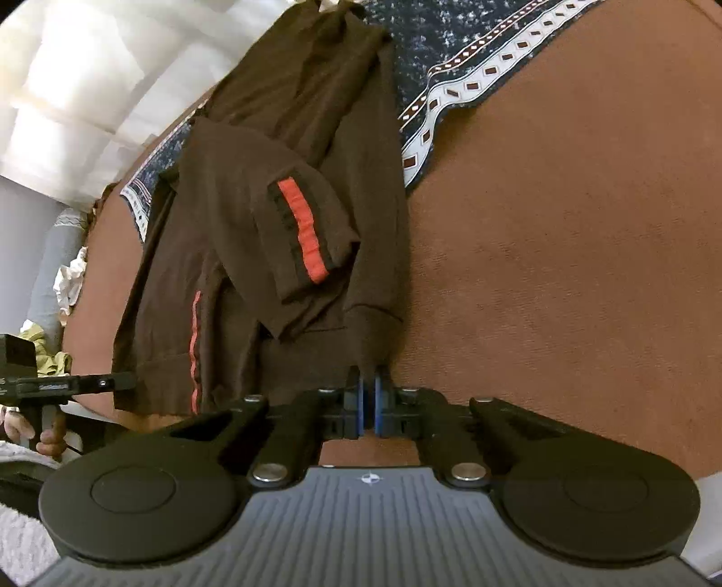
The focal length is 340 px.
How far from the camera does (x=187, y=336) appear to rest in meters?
0.232

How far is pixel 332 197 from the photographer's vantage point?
0.620 feet

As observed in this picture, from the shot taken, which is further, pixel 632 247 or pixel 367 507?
pixel 632 247

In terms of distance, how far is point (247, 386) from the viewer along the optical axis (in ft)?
0.622

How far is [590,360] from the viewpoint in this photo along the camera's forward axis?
0.103 meters

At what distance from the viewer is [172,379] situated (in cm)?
23.4

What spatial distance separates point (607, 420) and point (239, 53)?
28.21 inches

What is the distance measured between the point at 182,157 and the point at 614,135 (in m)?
0.447

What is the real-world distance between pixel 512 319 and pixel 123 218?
0.686 meters

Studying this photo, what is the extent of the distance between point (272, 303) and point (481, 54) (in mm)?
225

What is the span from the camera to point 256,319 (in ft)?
0.638

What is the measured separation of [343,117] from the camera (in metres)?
0.222

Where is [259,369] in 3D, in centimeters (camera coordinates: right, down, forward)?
(-6.5, 4.0, 19.5)

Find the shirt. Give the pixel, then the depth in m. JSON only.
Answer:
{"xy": [271, 226], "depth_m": 0.202}

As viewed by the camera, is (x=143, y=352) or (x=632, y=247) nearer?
(x=632, y=247)

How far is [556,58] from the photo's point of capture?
0.146 metres

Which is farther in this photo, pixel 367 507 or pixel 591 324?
pixel 591 324

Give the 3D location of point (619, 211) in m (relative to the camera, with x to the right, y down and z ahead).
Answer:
(0.107, -0.039, 0.108)
